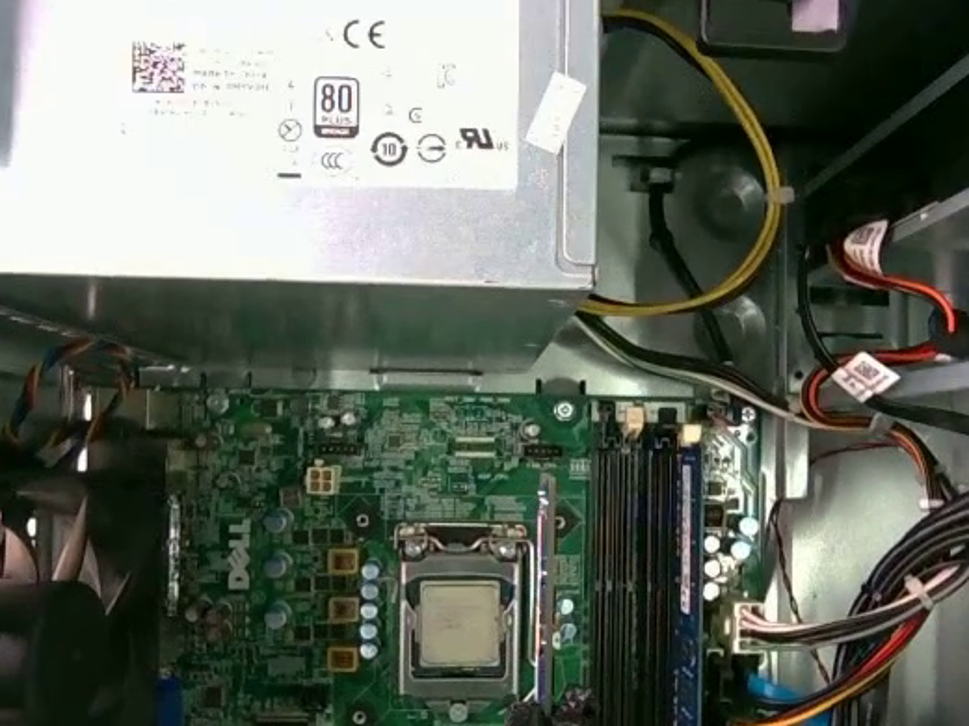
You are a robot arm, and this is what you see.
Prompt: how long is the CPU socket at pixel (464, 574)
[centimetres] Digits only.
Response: 6.6

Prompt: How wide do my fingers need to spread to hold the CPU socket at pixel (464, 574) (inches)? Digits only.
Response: 1.8

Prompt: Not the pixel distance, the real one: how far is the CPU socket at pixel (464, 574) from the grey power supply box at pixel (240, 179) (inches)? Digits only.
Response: 6.8

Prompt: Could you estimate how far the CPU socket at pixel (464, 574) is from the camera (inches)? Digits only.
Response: 10.9

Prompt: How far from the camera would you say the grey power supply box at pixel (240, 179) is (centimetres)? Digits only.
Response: 14.1

